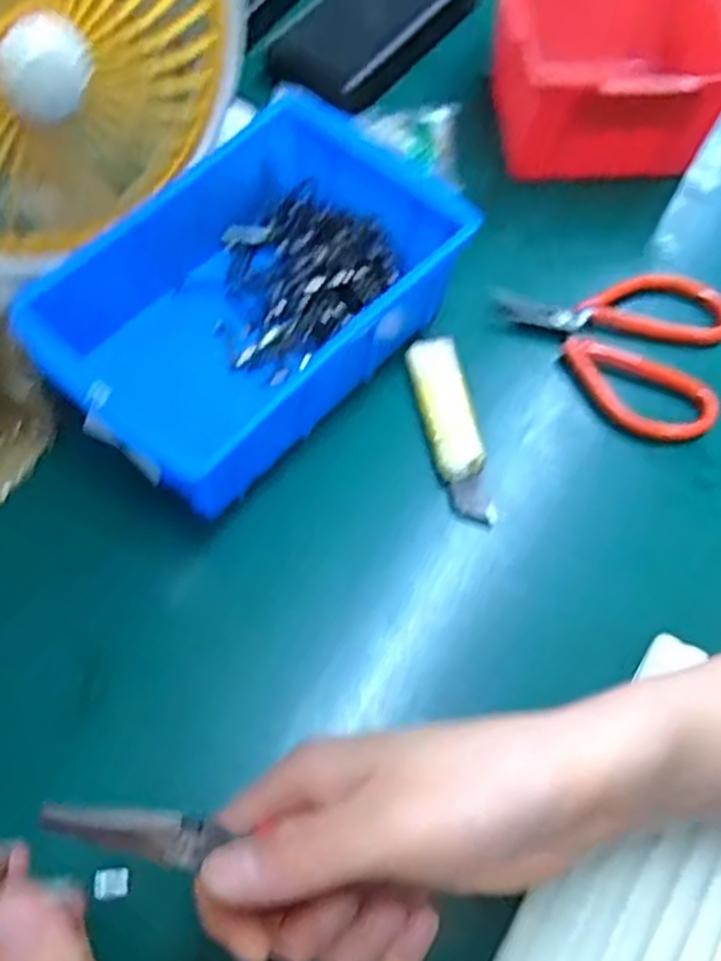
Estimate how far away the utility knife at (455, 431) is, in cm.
39.0
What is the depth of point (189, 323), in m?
0.35
